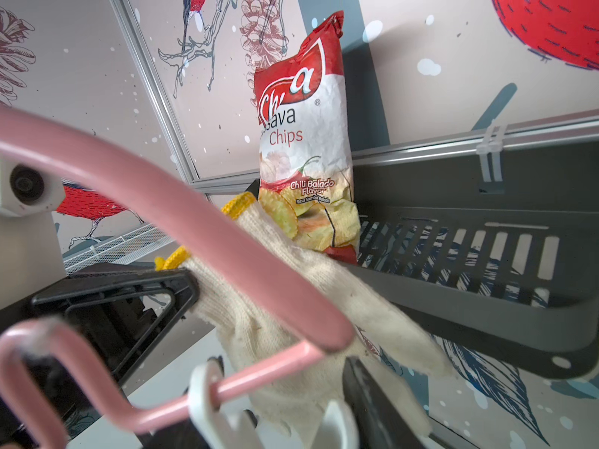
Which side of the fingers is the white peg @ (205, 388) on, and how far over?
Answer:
0.9 inches left.
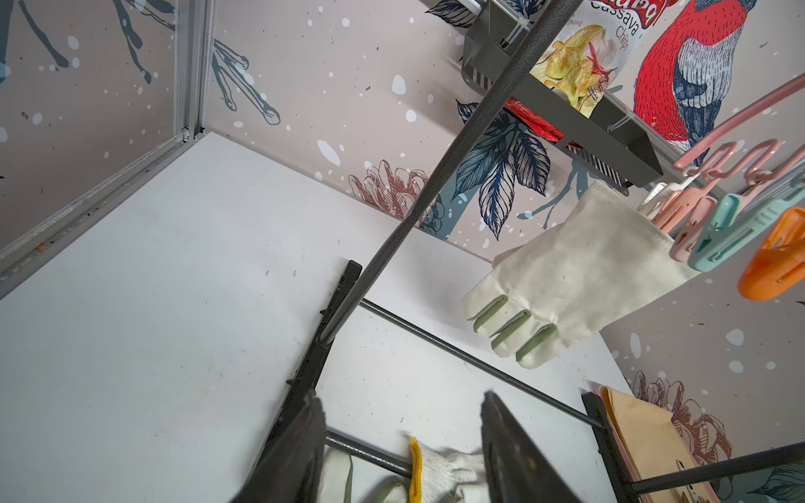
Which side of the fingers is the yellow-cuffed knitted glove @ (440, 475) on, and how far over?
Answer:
1.9 inches right.
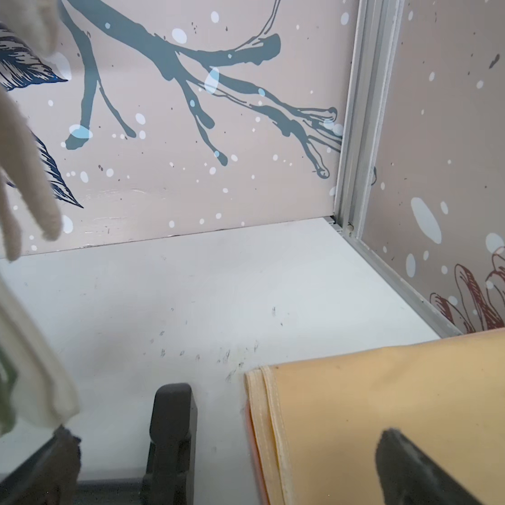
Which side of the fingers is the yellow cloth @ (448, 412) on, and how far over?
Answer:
5.8 inches right.
